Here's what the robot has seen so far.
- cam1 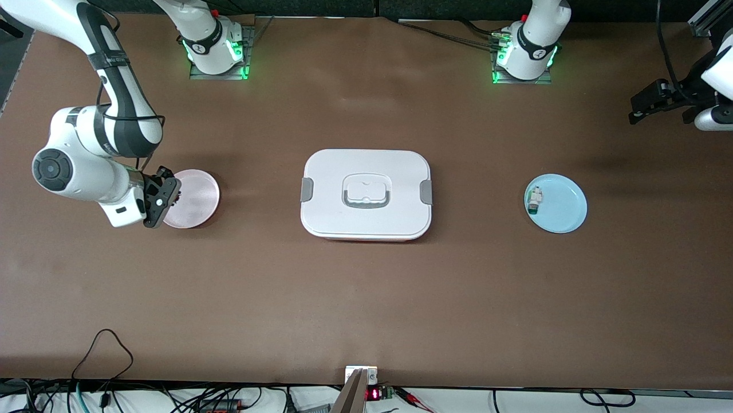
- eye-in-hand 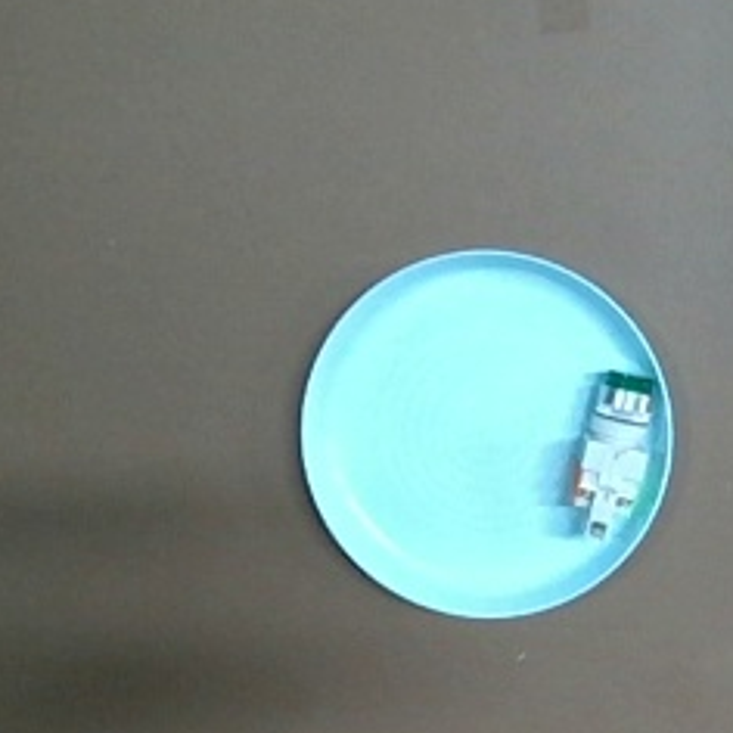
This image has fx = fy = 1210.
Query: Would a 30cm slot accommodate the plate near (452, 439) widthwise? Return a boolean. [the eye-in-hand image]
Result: True
